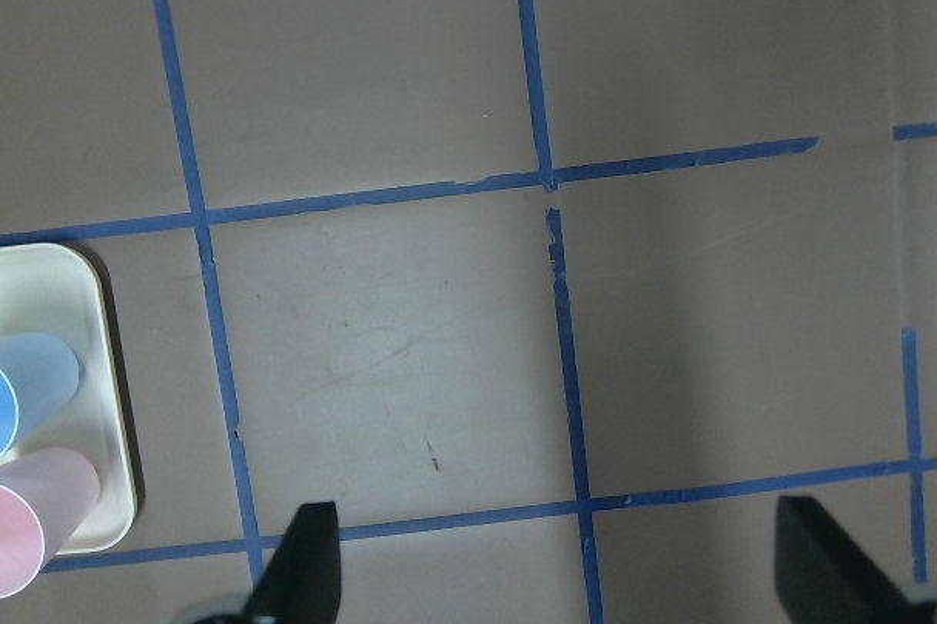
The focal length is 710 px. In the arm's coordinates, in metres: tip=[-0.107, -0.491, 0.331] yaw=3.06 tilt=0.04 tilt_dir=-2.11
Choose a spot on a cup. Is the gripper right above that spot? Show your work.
Cup: pixel (50, 489)
Spot straight below the gripper: (511, 300)
Offset right in the image ≈ -0.302 m
Offset up in the image ≈ -0.108 m
Image right, in the arm's axes = (cos(yaw), sin(yaw)) = (cos(3.06), sin(3.06)) = (-0.997, 0.082)
Image up, in the arm's axes = (-sin(yaw), cos(yaw)) = (-0.082, -0.997)
Move = offset right * image right + offset up * image up = -0.302 * (-0.997, 0.082) + (-0.108) * (-0.082, -0.997) = (0.310, 0.083) m
Goal = tip + move = (-0.107, -0.491) + (0.310, 0.083) = (0.203, -0.408) m
Distance to move = sqrt(0.310^2 + 0.083^2) = 0.321 m
Lined up (within 0.02 m)? 0.321 >= 0.02, so no
